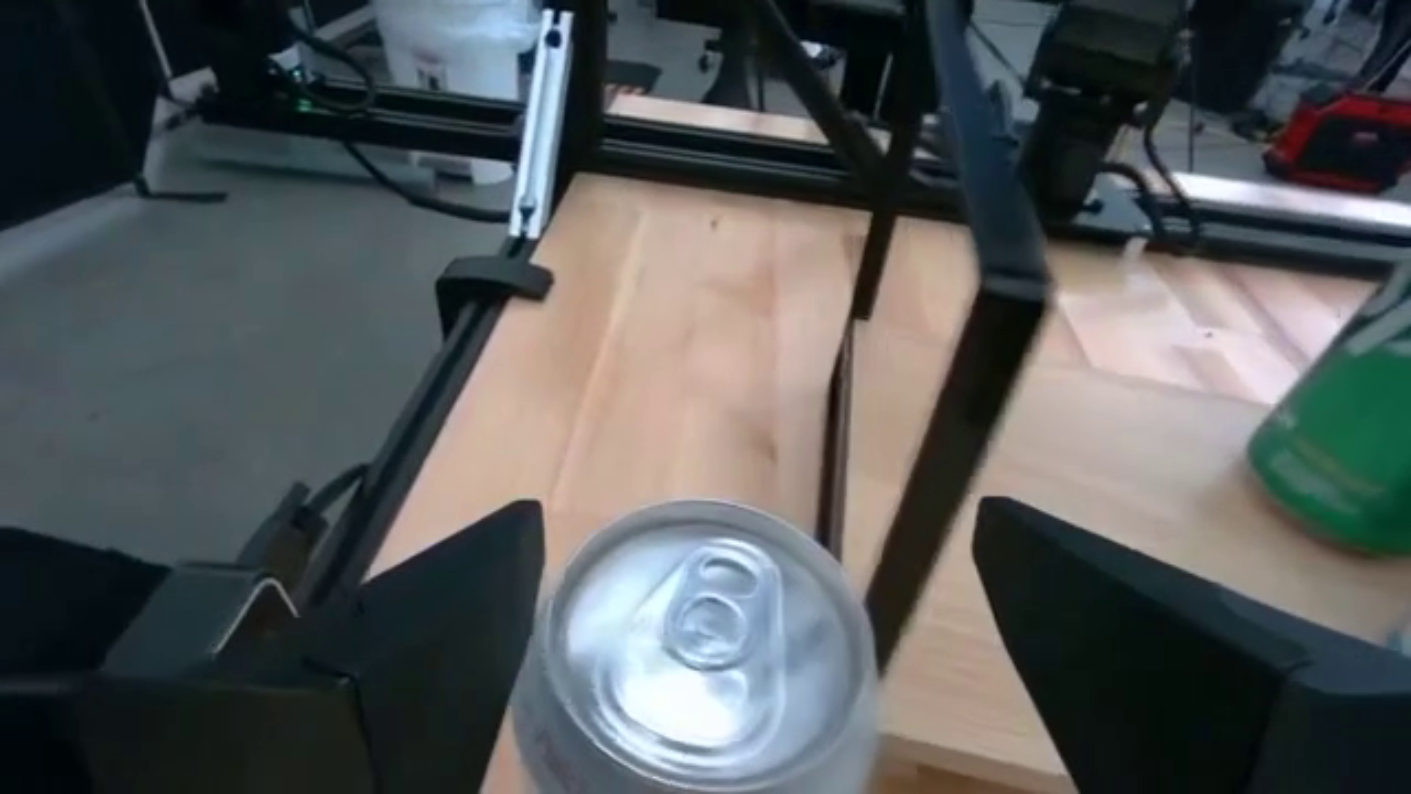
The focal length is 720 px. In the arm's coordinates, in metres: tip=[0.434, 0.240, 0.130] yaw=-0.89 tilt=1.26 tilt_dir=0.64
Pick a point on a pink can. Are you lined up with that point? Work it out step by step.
Pink can: pixel (695, 662)
Going straight down, the gripper lands at: (750, 603)
Error right in the picture ≈ -0.009 m
Error up in the picture ≈ -0.012 m
Picture right, in the arm's axes = (cos(yaw), sin(yaw)) = (cos(-0.89), sin(-0.89)) = (0.629, -0.777)
Picture up, in the arm's axes = (-sin(yaw), cos(yaw)) = (0.777, 0.629)
Move = error right * picture right + error up * picture up = -0.009 * (0.629, -0.777) + (-0.012) * (0.777, 0.629) = (-0.015, -0.001) m
New position = tip + move = (0.434, 0.240) + (-0.015, -0.001) = (0.419, 0.239) m
Length of the move = sqrt((-0.015)^2 + (-0.001)^2) = 0.015 m
Lined up (within 0.02 m)? 0.015 < 0.02, so yes
